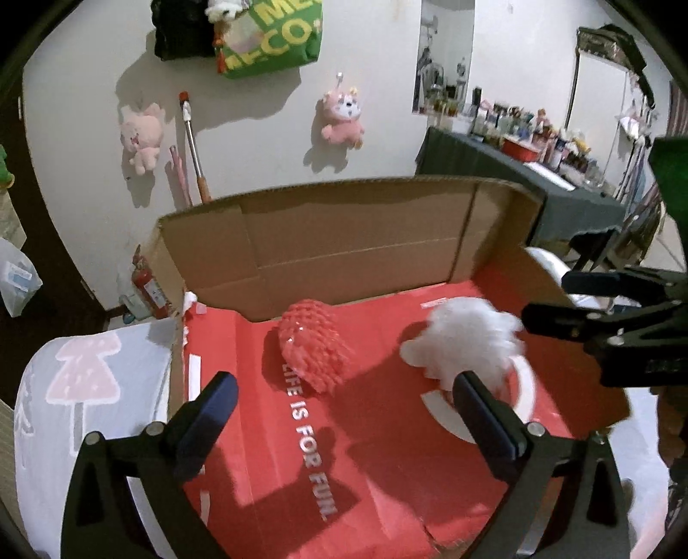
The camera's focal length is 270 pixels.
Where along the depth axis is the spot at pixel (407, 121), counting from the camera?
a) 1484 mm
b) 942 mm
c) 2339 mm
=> b
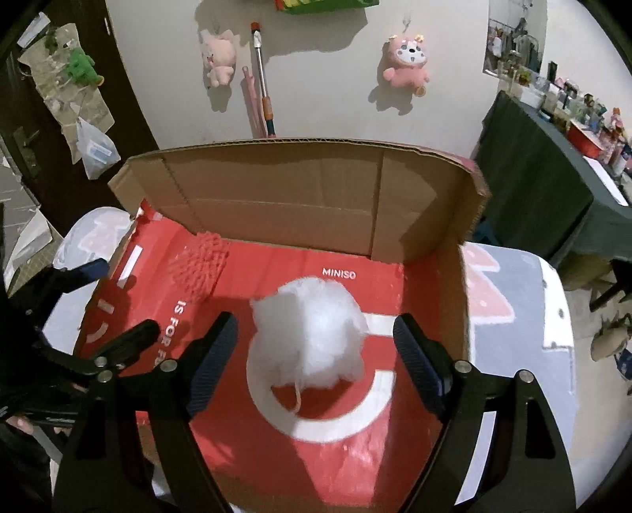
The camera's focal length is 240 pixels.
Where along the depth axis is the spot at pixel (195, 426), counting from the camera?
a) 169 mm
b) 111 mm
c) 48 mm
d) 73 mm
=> a
